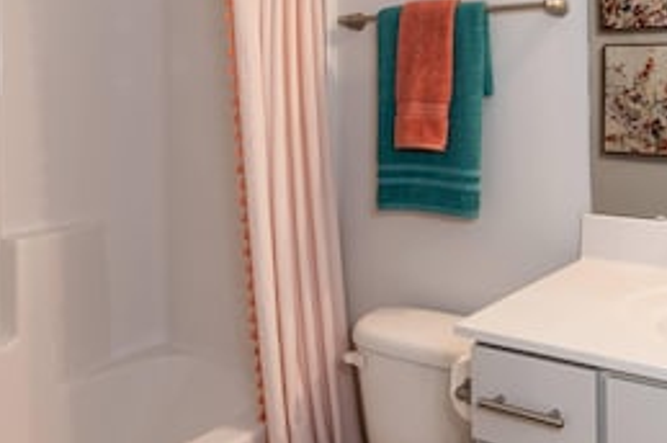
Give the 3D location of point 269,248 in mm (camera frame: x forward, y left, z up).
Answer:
(1936, 145, -56)

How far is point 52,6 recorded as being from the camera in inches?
93.6

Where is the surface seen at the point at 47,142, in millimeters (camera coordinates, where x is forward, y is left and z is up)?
(2425, 836, 250)

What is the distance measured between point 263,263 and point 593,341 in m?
0.92

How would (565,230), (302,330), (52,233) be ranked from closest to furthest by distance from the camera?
(565,230), (302,330), (52,233)

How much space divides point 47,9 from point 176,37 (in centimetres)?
40

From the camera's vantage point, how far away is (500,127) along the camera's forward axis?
1.80 metres

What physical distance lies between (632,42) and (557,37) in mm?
174

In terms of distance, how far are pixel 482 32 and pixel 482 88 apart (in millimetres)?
134

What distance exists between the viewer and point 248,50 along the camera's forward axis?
6.01ft

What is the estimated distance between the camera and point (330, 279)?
6.86 ft

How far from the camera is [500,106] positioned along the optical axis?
5.90ft

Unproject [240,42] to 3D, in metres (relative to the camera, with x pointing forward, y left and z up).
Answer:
(1.83, 0.21, 0.43)

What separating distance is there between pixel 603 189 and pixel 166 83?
1.59 m

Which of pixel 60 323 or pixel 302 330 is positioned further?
pixel 60 323

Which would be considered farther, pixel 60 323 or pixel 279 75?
pixel 60 323

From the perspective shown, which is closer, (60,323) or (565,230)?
(565,230)

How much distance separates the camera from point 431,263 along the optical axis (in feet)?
6.57

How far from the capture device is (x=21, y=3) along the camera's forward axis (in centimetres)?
231

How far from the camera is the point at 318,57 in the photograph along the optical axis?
79.1 inches

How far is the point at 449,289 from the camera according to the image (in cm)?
198

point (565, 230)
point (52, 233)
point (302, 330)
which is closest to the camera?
point (565, 230)

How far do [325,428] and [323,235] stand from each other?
48 cm
